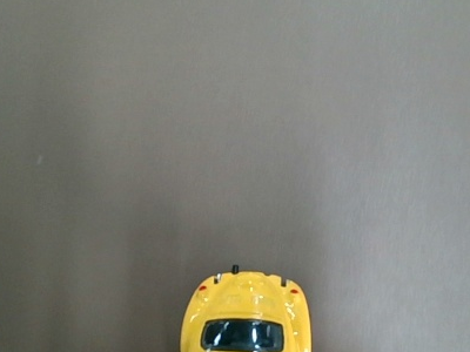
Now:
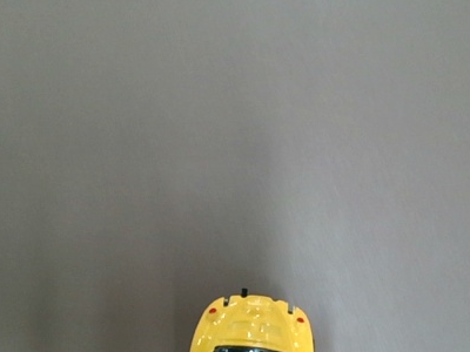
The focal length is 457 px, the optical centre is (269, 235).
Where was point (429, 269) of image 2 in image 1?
out of view
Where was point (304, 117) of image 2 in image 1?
out of view
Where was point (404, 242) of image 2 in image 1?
out of view
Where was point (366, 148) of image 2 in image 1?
out of view
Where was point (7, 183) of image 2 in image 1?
out of view
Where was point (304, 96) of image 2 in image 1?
out of view
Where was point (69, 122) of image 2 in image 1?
out of view
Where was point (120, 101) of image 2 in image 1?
out of view
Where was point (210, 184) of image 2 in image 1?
out of view
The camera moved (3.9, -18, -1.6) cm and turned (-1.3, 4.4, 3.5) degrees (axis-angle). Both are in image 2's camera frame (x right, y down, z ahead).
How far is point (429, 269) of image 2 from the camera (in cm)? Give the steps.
In image 1: out of view, so can't triangulate
Estimated depth ≈ 20.8 cm
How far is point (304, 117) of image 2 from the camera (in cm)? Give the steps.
In image 1: out of view, so can't triangulate
Estimated depth ≈ 20.9 cm
